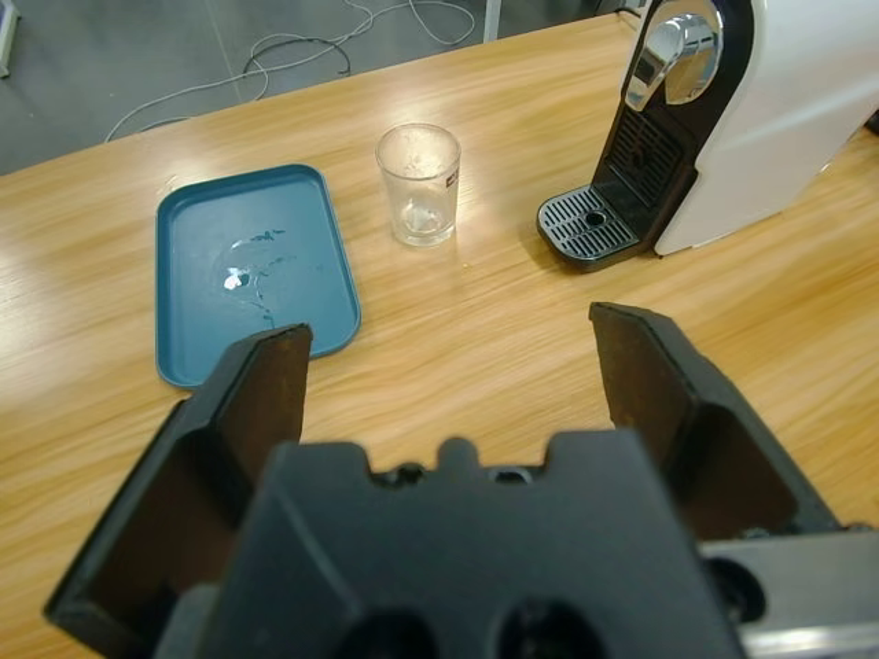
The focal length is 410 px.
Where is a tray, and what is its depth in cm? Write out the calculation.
Position in the image: (254, 268)
Edges: (156, 295), (342, 248)
Size in the image = sqrt((342 - 156)**2 + (295 - 248)**2) = 192 px
Actual size ~ 17.2 cm
Depth = focal length * actual size / size in the image = 410 * 17.2 / 192 = 36.7 cm
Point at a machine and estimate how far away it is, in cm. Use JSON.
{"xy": [714, 111], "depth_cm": 26.4}
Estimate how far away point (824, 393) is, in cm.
33.6
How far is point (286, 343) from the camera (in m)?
0.110
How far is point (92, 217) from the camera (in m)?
0.419
